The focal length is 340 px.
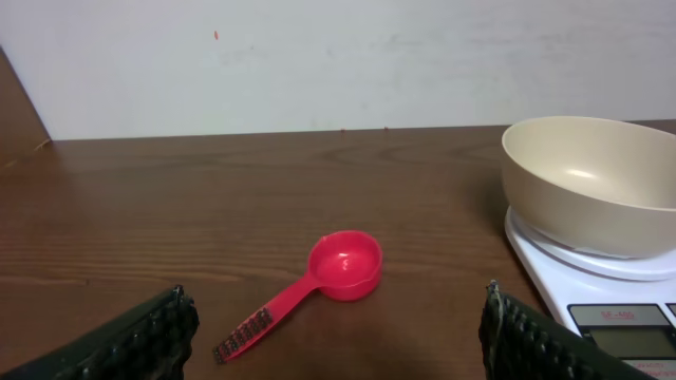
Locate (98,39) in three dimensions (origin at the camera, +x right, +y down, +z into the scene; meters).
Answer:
(-0.378, -0.235, 0.529)

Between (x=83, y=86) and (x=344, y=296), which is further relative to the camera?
(x=83, y=86)

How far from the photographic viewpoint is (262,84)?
56.2 cm

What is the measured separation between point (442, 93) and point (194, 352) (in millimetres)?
503

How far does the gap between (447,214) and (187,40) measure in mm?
464

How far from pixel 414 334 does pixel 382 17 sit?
441 mm

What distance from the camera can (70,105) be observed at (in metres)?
0.584

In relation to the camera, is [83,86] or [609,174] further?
[83,86]

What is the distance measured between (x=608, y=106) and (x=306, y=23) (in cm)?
52.1

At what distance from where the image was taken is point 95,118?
596 mm

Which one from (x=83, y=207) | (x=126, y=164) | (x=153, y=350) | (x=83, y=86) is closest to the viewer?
(x=153, y=350)

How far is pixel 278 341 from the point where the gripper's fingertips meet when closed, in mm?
192

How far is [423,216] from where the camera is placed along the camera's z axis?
0.388m

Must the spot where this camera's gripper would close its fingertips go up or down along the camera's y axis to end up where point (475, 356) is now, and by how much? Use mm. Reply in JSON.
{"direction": "down", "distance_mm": 86}

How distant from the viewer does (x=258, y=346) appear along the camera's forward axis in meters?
0.258

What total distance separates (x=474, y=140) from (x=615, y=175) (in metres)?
0.226

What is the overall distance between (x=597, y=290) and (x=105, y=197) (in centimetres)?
54.5

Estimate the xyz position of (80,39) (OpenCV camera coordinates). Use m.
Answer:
(-0.406, -0.236, 0.530)

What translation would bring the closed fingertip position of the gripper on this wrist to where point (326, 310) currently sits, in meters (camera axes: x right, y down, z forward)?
(-0.011, 0.066, 0.189)

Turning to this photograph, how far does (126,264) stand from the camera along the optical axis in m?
0.339

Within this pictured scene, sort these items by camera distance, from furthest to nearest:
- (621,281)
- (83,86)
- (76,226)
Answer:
1. (83,86)
2. (76,226)
3. (621,281)

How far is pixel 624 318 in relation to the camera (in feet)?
0.801

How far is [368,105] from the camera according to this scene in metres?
0.579

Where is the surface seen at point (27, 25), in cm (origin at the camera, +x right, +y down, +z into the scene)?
(-47.9, -25.2, 52.1)

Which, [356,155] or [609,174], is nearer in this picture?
[609,174]

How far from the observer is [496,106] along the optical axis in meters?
0.577

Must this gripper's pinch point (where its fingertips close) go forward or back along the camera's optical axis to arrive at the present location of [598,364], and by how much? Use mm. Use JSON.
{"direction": "back", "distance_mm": 36}
